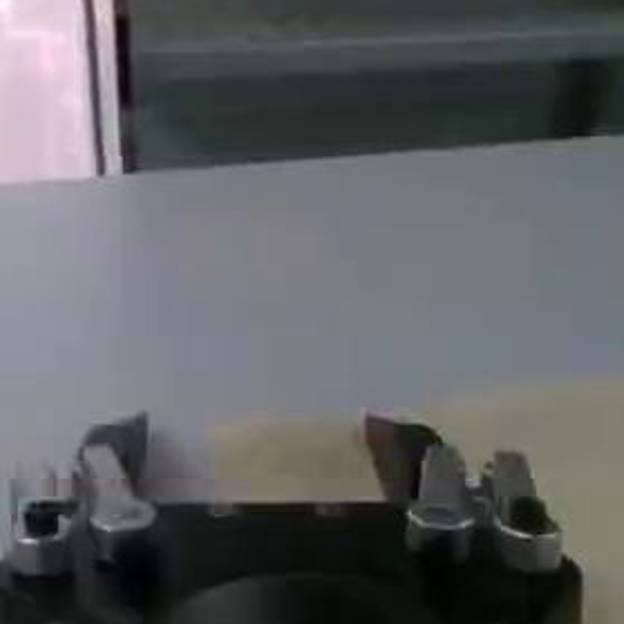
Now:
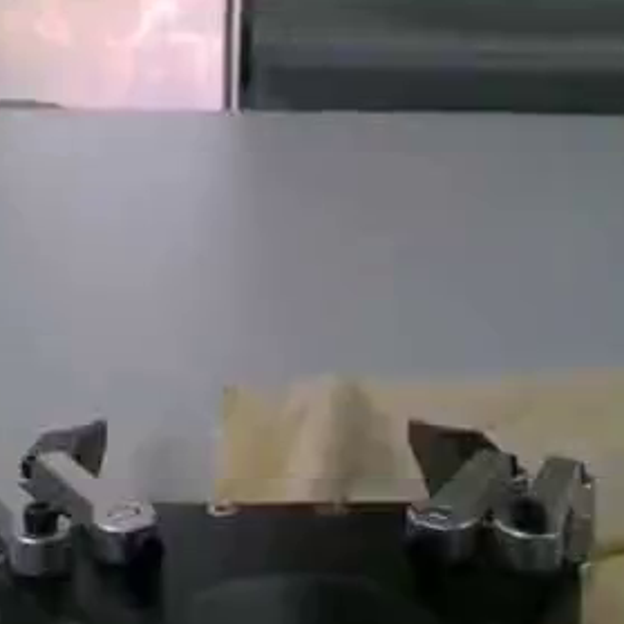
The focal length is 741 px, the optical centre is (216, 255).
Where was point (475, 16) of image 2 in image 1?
[365, 6]
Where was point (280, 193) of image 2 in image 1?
[266, 324]
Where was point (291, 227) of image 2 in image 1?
[310, 399]
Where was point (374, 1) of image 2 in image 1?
out of view
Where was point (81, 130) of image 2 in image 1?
out of view
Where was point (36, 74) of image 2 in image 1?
out of view
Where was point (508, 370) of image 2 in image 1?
out of view
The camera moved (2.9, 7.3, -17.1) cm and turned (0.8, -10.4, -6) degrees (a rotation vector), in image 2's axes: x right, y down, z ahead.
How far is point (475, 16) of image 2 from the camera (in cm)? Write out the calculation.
Match in image 1: (365, 6)
Lens distortion: small
Without the rotation = (365, 6) rotated by (-0.8, 10.4, 6) degrees = (537, 28)
Shift in x = 537 - 475 = 62 px
Pixels from centre = 537 - 216 = 321 px
Depth = (focal length × move right - pixels from centre × move ahead) / shift = (741 × 2.9 - 321 × (-17.1)) / 62 = (2148.9 - (-5489.1)) / 62 = 7638 / 62 = 123.2 cm
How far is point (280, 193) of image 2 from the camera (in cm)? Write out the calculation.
Match in image 1: (266, 324)
Lens distortion: small
Without the rotation = (266, 324) rotated by (-0.8, 10.4, 6) degrees = (396, 349)
Shift in y = 349 - 193 = 156 px
Pixels from centre = 349 - 255 = 94 px
Depth = (focal length × move down - pixels from centre × move ahead) / shift = (741 × 7.3 - 94 × (-17.1)) / 156 = (5409.3 - (-1607.4)) / 156 = 7016.7 / 156 = 45.0 cm
